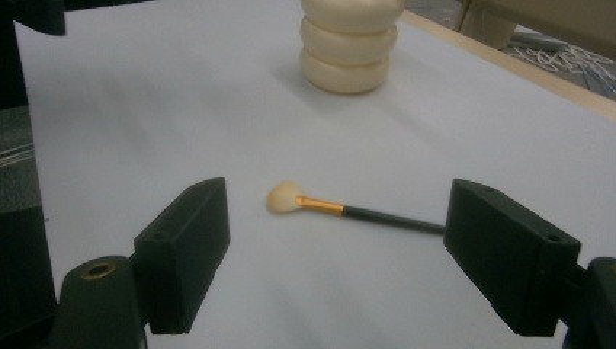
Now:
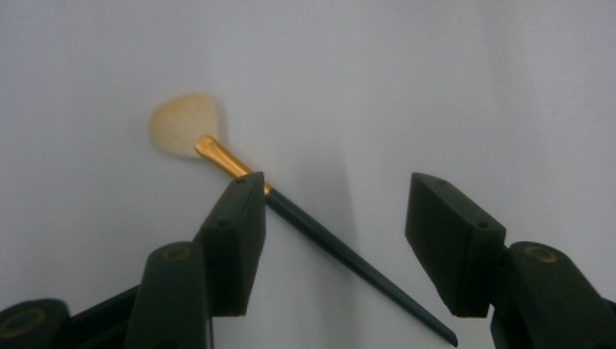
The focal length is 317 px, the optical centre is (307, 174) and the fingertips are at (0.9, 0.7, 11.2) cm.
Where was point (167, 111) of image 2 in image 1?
[274, 191]
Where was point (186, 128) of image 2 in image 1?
[288, 194]
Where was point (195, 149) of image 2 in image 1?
[296, 203]
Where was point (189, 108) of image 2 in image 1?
[285, 186]
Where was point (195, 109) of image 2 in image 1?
[288, 186]
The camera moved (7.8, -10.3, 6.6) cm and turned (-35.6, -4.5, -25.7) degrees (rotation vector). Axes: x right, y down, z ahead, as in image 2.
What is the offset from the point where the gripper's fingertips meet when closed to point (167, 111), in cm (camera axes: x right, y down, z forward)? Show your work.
In image 1: (274, 191)
Lens distortion: small
Without the rotation = (274, 191) rotated by (35.6, 4.5, 25.7) degrees = (341, -34)
Parallax in x = 341 - 167 = 174 px
Pixels from centre = 341 - 307 = 34 px
Depth = (focal length · move right - pixels from centre · move ahead) / parallax = (317 · 7.8 - 34 · 6.6) / 174 = (2472.6 - 224.4) / 174 = 2248.2 / 174 = 12.9 cm
Right of the camera = (x - centre x) · depth / focal length = (167 - 307) · 12.9 / 317 = -5.7 cm
Down from the camera = (y - centre y) · depth / focal length = (111 - 174) · 12.9 / 317 = -2.6 cm
From the fingertips = (right, down, depth) - fingertips = (-5.7, -2.6, 12.9) - (0.9, 0.7, 11.2) = (-6.6, -3.3, 1.7) cm
Between the fingers? no
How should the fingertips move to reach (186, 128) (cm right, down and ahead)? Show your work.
In image 1: (288, 194)
Lens distortion: small
Without the rotation = (288, 194) rotated by (35.6, 4.5, 25.7) degrees = (354, -23)
Parallax in x = 354 - 186 = 168 px
Pixels from centre = 354 - 307 = 47 px
Depth = (focal length · move right - pixels from centre · move ahead) / parallax = (317 · 7.8 - 47 · 6.6) / 168 = (2472.6 - 310.2) / 168 = 2162.4 / 168 = 12.9 cm
Right of the camera = (x - centre x) · depth / focal length = (186 - 307) · 12.9 / 317 = -4.9 cm
Down from the camera = (y - centre y) · depth / focal length = (128 - 174) · 12.9 / 317 = -1.9 cm
From the fingertips = (right, down, depth) - fingertips = (-4.9, -1.9, 12.9) - (0.9, 0.7, 11.2) = (-5.8, -2.6, 1.7) cm
Between the fingers? no
